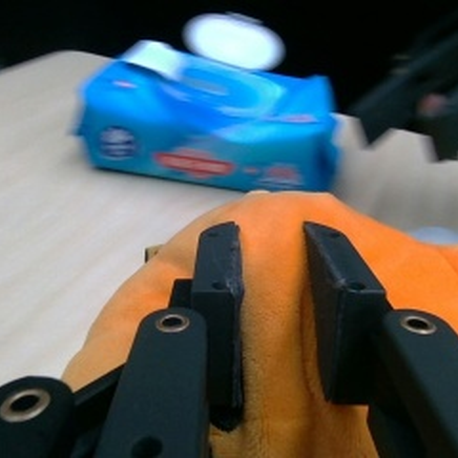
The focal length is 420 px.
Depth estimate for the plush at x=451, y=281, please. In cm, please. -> It's 9.8 centimeters away.
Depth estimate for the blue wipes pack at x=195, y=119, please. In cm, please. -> It's 30.8 centimeters away.
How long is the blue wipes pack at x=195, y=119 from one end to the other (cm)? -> Around 19.1 centimeters, longest side.
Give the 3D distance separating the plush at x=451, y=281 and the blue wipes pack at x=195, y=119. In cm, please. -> Estimated: 24.4 centimeters.
